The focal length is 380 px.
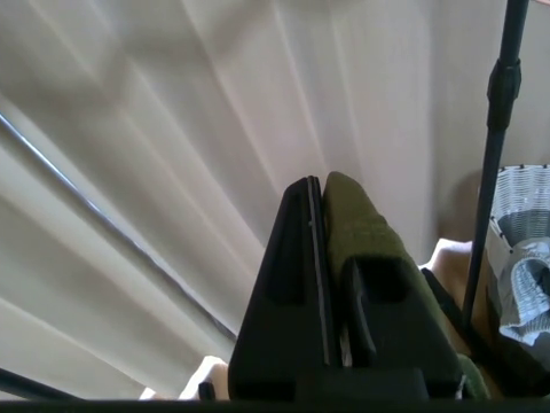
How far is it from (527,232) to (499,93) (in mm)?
596

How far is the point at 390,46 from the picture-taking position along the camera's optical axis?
63.7 centimetres

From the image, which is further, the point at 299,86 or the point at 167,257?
the point at 167,257

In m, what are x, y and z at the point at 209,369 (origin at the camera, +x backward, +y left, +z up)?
(-1.188, 0.205, -0.511)

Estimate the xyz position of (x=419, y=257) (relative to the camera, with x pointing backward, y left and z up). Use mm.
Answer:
(-1120, -442, -154)

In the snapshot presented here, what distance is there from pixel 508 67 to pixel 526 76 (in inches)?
18.74

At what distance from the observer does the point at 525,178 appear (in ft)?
2.555

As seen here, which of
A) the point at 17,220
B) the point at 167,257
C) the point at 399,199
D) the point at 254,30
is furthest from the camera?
the point at 399,199

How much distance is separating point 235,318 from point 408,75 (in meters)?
0.726

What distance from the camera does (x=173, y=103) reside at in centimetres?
55.0

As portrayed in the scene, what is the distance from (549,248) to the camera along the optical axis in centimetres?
55.4

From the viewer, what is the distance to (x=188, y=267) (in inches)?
32.44

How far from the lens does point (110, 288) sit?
0.847 metres

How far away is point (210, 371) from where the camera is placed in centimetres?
118.7

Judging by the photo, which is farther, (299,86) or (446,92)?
(446,92)

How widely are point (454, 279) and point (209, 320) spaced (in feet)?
2.370

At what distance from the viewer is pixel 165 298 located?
2.807 ft

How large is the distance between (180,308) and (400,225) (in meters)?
0.604

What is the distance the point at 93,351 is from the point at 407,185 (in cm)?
82.8

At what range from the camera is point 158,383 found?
42.68 inches

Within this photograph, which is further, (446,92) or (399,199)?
(399,199)

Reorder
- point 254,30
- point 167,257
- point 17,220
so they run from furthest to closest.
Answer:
point 167,257 → point 17,220 → point 254,30

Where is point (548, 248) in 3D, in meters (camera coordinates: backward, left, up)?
(-0.551, -0.420, -0.064)
